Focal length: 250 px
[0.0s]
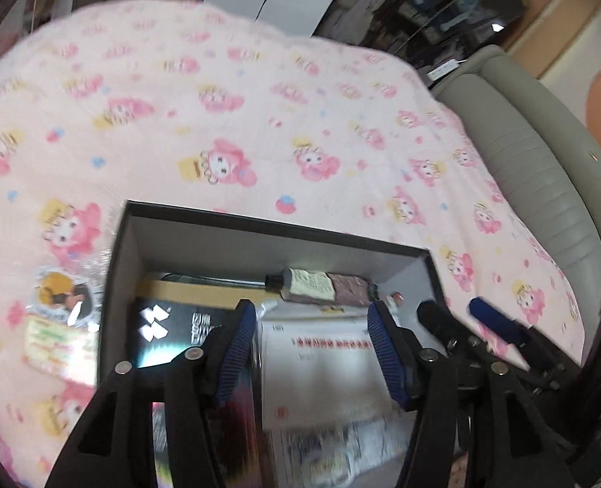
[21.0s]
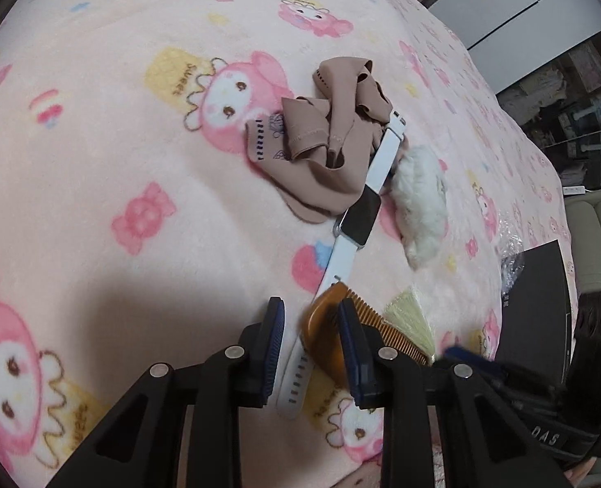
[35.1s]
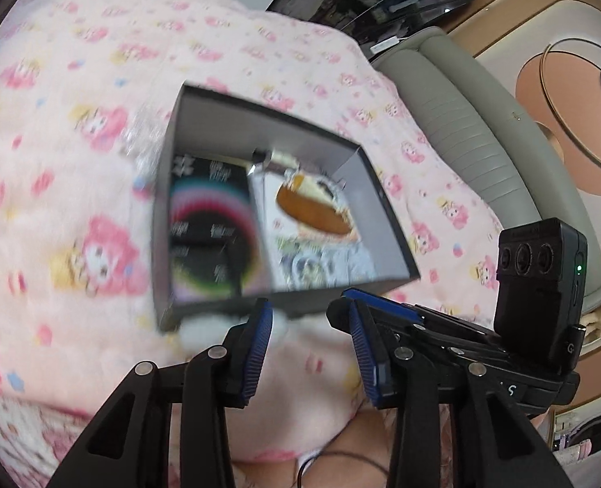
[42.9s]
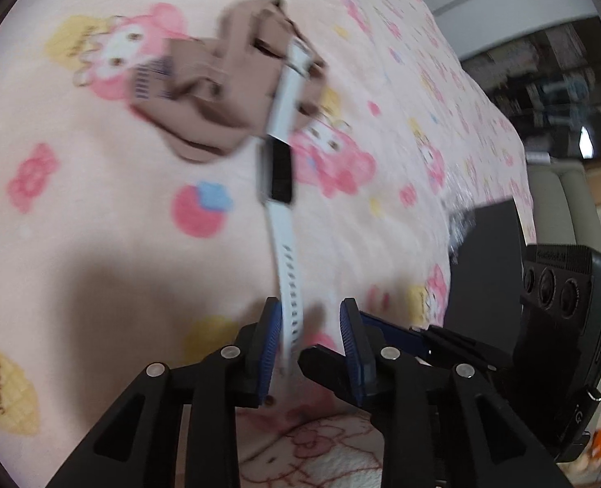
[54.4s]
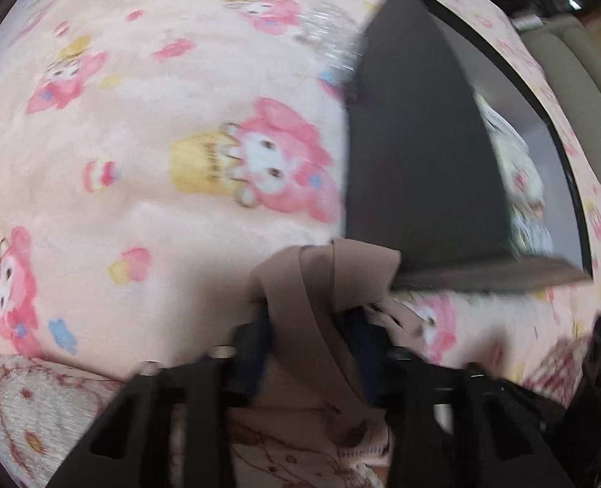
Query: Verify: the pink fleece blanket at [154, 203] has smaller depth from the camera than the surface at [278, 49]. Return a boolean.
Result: true
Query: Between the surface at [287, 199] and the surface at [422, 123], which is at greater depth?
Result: Looks like the surface at [287, 199].
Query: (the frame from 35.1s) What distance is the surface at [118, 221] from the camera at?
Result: Roughly 21.1 cm from the viewpoint.
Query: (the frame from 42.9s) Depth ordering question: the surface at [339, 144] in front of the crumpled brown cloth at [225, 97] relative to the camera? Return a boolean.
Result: false
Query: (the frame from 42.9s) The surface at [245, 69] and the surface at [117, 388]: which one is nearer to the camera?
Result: That's the surface at [117, 388].
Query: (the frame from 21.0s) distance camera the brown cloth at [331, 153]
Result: Depth: 13.4 cm.
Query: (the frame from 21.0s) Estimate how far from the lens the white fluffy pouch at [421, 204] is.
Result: Maybe 15.2 cm.
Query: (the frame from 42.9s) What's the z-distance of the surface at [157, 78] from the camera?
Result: Estimated at 9.2 cm.
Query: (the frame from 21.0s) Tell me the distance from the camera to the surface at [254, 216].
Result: The surface at [254, 216] sits about 12.4 cm away.
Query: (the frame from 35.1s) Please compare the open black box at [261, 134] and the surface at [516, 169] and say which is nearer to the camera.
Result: The open black box at [261, 134] is closer.
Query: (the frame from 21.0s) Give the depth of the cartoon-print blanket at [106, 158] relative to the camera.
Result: The depth is 8.2 cm.
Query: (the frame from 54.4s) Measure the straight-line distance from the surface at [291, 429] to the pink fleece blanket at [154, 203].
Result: Roughly 14.8 cm in a straight line.
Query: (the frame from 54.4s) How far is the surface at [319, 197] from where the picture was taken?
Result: It's 15.1 cm away.
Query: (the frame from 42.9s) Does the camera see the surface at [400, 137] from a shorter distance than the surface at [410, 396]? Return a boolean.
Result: false
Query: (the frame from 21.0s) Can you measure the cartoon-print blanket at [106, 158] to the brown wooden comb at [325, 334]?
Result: They're about 13.7 cm apart.
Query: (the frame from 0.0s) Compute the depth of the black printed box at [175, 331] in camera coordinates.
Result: The depth is 17.6 cm.
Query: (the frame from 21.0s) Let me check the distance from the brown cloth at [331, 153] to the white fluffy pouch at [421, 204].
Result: The distance is about 7.0 cm.
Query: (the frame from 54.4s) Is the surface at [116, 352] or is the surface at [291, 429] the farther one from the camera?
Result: The surface at [291, 429], by depth.
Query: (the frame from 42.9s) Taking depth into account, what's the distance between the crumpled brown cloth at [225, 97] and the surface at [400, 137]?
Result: Around 20.1 cm, point to point.
